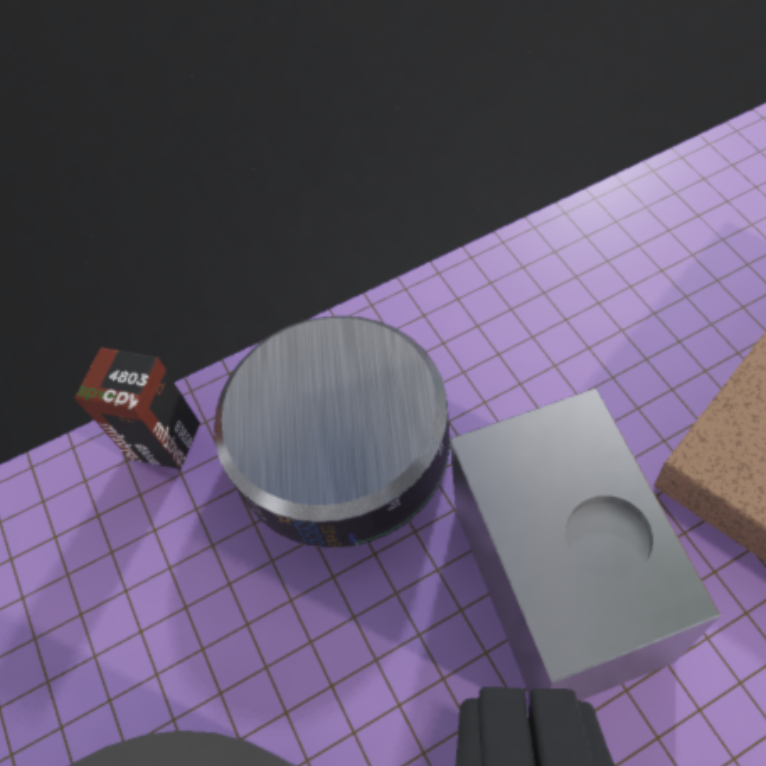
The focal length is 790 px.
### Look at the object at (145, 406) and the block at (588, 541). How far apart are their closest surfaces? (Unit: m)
0.109

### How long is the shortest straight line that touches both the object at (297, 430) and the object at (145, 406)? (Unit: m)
0.018

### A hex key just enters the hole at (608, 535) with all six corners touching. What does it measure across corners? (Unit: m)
0.025

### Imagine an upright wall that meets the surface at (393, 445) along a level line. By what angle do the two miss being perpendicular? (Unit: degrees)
0

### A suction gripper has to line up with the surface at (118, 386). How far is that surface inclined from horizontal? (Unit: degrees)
0

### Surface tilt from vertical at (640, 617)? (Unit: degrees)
90

